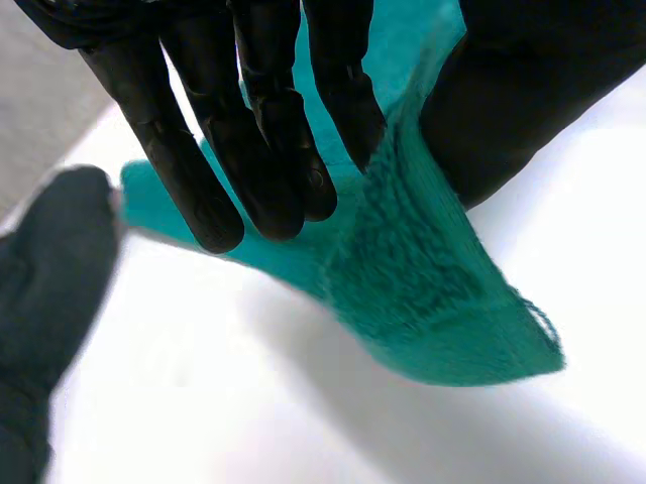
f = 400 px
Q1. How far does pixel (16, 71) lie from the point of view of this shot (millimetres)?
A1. 588mm

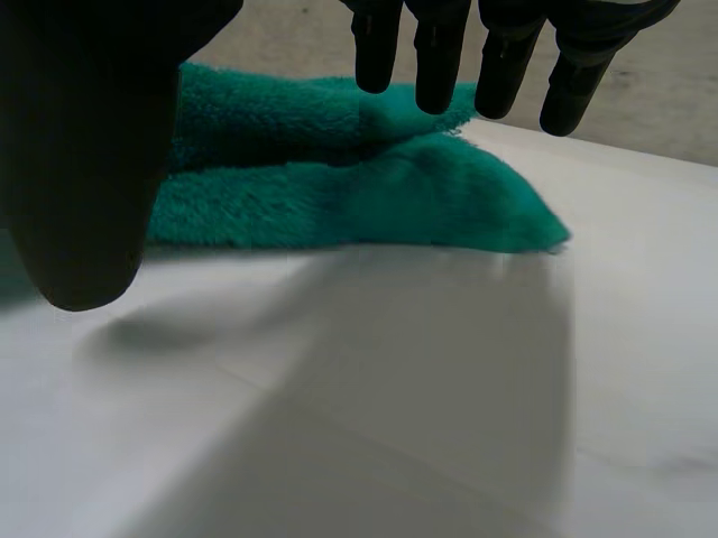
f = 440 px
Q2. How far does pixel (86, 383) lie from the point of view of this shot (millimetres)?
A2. 157mm

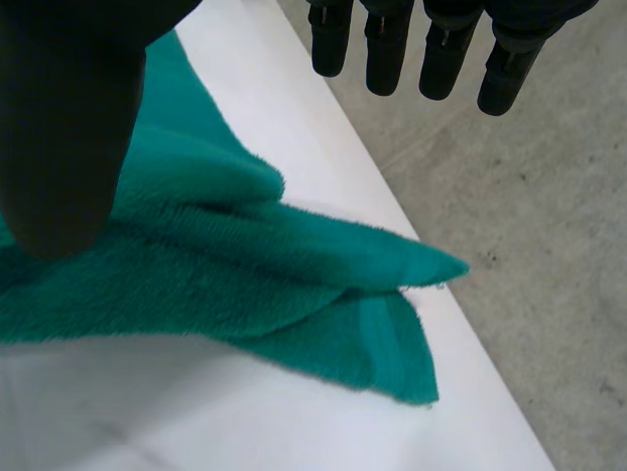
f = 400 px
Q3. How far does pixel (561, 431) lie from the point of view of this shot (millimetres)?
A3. 512mm

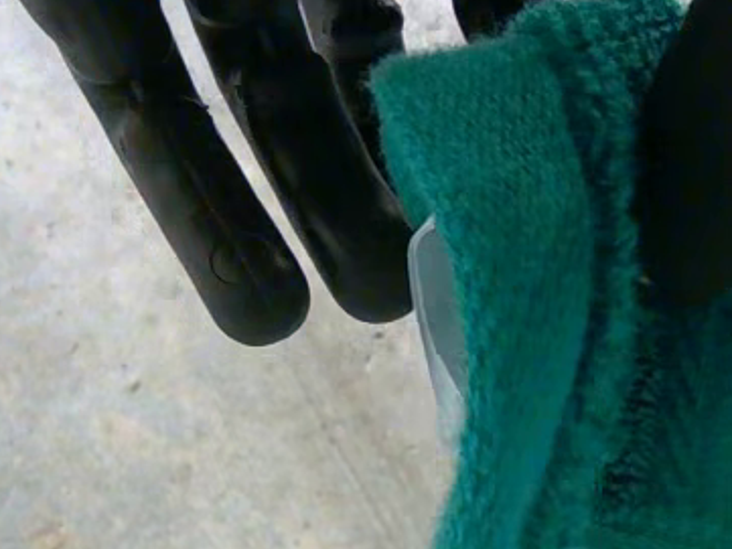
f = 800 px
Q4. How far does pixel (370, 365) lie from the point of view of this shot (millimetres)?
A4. 751mm

